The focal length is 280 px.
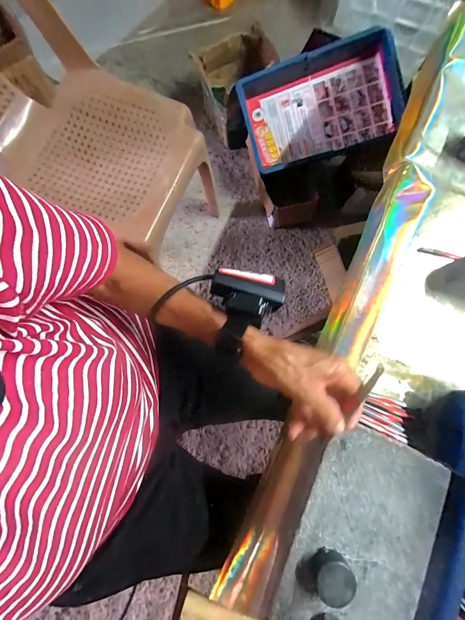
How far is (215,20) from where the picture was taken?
107.7 centimetres

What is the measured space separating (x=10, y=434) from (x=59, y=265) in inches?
4.41

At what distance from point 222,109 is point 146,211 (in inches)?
23.20

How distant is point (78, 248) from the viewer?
0.715 ft

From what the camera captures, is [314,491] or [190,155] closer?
[314,491]

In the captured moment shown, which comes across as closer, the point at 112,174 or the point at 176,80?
the point at 112,174

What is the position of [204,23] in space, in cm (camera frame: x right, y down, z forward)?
(-10.6, -109.1, 107.7)

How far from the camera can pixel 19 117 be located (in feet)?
1.869

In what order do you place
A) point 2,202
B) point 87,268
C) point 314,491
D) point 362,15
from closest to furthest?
point 2,202
point 87,268
point 314,491
point 362,15

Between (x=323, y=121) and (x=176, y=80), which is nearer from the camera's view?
(x=323, y=121)

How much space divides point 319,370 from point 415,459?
7.01 inches

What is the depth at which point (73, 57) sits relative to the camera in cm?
60.5

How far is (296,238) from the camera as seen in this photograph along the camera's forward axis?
0.977 m

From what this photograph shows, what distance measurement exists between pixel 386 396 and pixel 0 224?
0.429 metres

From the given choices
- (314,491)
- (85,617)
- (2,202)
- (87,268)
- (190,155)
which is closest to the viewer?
(2,202)

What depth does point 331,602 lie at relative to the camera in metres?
0.267

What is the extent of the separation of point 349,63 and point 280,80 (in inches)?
7.81

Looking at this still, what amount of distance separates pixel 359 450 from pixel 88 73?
2.859 feet

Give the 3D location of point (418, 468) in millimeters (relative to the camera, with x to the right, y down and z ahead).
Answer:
(201, 172, 306)

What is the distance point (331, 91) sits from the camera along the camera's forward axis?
2.687 feet

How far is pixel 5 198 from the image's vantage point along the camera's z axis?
0.165m

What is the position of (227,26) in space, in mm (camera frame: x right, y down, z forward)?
(-18, -1101, 1097)

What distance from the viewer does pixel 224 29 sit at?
109.9cm
